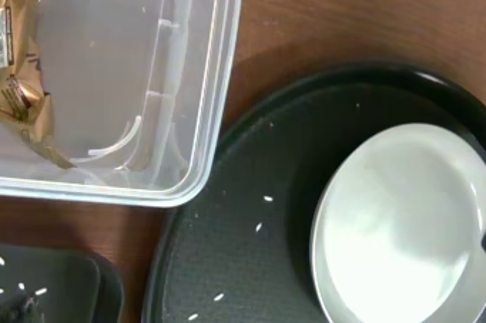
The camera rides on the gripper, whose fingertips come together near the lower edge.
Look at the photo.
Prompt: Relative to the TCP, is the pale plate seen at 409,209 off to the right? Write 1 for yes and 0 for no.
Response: 1

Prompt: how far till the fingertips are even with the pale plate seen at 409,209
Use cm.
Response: ~25.0 cm

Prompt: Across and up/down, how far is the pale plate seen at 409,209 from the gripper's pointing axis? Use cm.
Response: right by 11.2 cm, then down by 13.7 cm

